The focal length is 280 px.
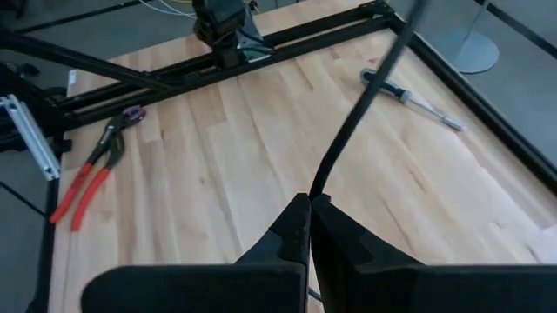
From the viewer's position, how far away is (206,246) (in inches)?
16.08

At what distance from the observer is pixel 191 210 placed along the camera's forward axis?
0.440 m

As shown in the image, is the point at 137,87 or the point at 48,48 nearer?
the point at 48,48

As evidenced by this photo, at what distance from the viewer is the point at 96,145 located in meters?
0.523

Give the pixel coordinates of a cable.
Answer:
(365, 96)

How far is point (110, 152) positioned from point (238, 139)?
0.770ft

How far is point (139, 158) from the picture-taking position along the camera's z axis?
0.501m

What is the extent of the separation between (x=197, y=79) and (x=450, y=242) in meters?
0.522

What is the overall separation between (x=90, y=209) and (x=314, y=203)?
0.489 m

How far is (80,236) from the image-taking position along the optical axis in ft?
1.420

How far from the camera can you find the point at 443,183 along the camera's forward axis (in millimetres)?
427

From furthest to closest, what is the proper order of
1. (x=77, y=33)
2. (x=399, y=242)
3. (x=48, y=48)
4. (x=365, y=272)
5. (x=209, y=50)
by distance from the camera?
(x=77, y=33)
(x=209, y=50)
(x=48, y=48)
(x=399, y=242)
(x=365, y=272)

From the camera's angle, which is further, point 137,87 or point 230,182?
point 137,87

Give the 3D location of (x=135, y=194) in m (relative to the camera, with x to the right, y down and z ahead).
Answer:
(-0.246, 0.062, 0.463)

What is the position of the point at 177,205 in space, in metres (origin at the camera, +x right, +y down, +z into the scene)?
(-0.169, 0.077, 0.446)

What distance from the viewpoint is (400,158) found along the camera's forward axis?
455 millimetres

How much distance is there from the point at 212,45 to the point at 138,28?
1908 mm

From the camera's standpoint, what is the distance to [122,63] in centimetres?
64.7
